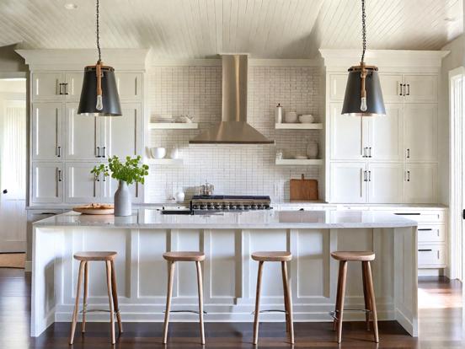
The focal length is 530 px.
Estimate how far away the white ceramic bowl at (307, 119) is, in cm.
695.3
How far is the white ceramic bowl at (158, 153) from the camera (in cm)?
690.2
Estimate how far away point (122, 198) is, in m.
4.438
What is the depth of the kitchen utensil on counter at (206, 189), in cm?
712.1
